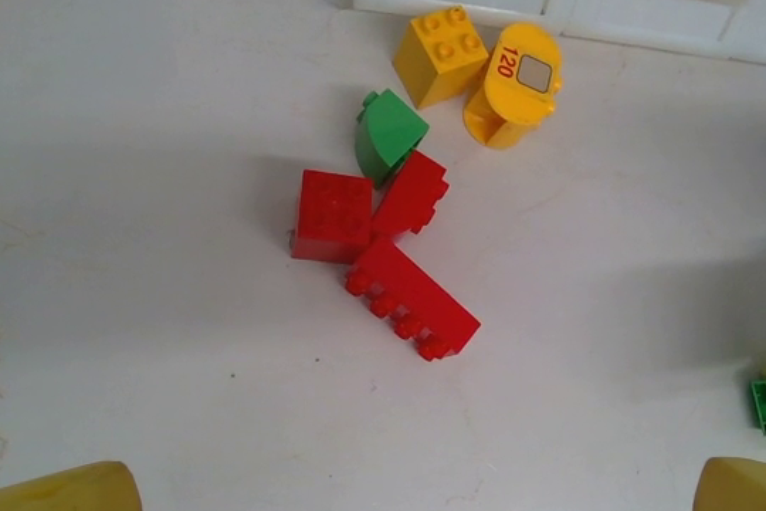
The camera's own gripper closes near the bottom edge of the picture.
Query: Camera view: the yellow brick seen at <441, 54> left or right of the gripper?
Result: Should be right.
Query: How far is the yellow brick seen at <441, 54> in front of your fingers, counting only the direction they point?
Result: The yellow brick seen at <441, 54> is 226 millimeters ahead.
